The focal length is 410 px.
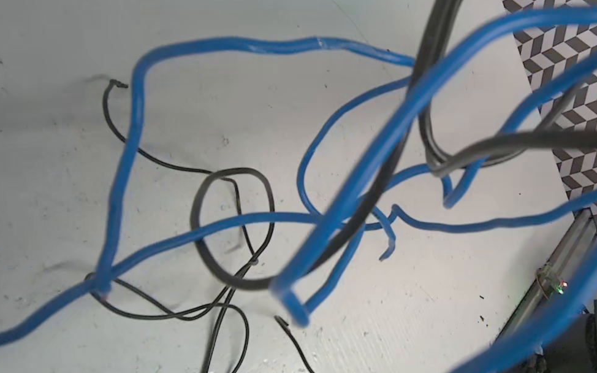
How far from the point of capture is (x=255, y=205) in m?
0.28

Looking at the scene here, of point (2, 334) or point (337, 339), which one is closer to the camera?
point (2, 334)

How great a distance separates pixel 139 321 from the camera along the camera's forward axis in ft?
0.75

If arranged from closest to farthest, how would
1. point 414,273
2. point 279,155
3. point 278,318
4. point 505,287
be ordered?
1. point 278,318
2. point 279,155
3. point 414,273
4. point 505,287

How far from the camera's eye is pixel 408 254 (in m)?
0.34

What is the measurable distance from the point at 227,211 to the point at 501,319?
0.976ft

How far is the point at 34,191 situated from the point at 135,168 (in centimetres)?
4.0

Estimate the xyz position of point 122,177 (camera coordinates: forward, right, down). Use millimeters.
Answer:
(235, -81, -4)

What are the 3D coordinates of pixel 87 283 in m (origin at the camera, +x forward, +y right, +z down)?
(0.218, -0.088, 0.041)

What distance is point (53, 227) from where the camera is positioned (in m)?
0.22

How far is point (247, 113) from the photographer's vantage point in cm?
29.5

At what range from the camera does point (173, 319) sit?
0.24 m

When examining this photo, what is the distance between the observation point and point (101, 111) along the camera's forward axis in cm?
24.5

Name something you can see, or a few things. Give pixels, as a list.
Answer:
- blue cable (545, 320)

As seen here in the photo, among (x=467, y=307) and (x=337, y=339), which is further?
(x=467, y=307)

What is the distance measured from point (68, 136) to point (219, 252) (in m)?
0.09

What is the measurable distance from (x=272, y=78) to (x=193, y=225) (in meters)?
0.12

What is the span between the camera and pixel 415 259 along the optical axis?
1.144 ft
